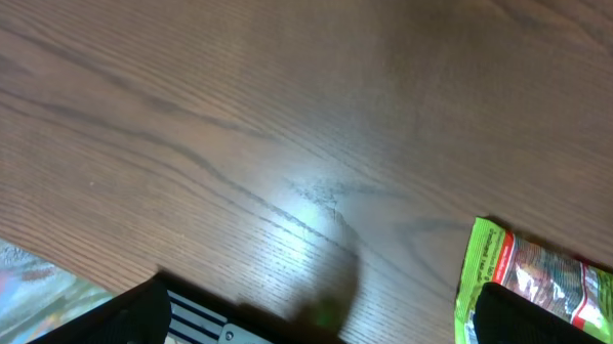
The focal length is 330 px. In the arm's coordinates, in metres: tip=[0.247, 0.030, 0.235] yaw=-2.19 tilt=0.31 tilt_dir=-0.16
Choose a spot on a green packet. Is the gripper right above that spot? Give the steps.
Green packet: pixel (596, 299)
Where the gripper would land: (352, 171)
Error right in the picture ≈ 0.218 m
Error up in the picture ≈ -0.101 m
Picture right, in the arm's axes = (cos(yaw), sin(yaw)) = (cos(-2.19), sin(-2.19)) = (-0.580, -0.814)
Picture up, in the arm's axes = (-sin(yaw), cos(yaw)) = (0.814, -0.580)
Move = error right × picture right + error up × picture up = 0.218 × (-0.580, -0.814) + (-0.101) × (0.814, -0.580) = (-0.209, -0.119) m
Target = tip + move = (0.247, 0.030) + (-0.209, -0.119) = (0.038, -0.089) m
Length of the move = √((-0.209)² + (-0.119)²) = 0.241 m
Lined up (within 0.02 m)? 0.241 ≥ 0.02, so no
